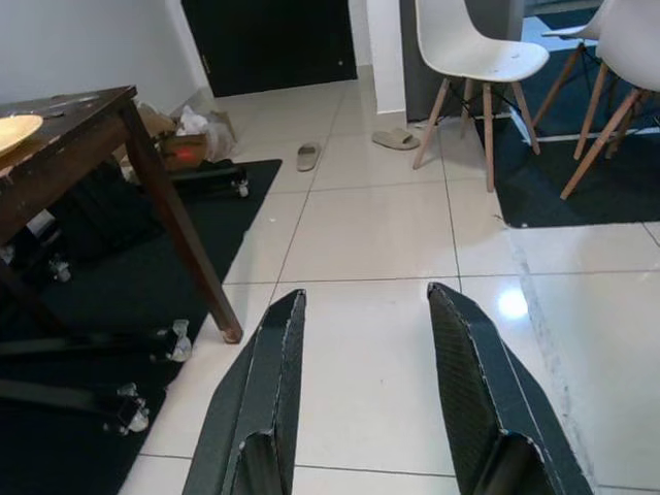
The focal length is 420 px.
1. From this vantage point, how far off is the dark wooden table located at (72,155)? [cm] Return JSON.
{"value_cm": 60.8}
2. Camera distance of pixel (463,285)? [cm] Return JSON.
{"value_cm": 110.7}
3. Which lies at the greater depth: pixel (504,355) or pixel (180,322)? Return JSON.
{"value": "pixel (180,322)"}
